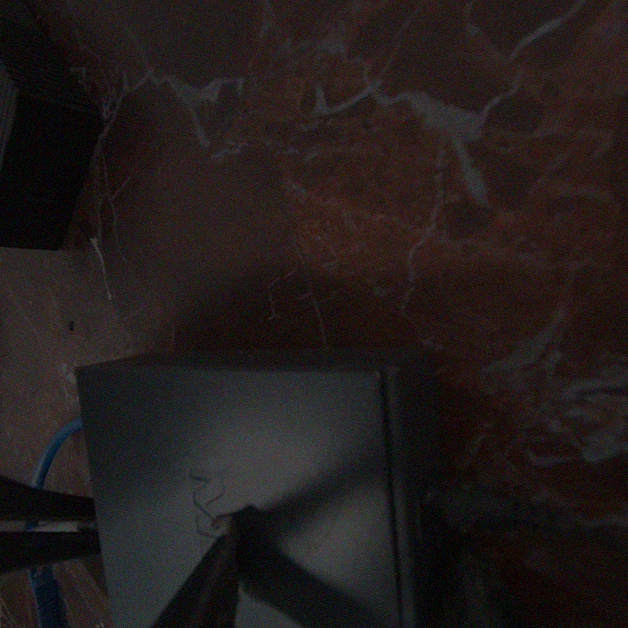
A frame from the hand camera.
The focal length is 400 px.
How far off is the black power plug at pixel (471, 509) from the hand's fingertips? approximately 0.035 metres
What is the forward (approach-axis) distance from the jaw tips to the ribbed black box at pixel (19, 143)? approximately 0.095 metres
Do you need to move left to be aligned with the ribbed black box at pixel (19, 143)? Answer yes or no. yes
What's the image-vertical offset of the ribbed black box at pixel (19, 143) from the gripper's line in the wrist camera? up: 0.078 metres
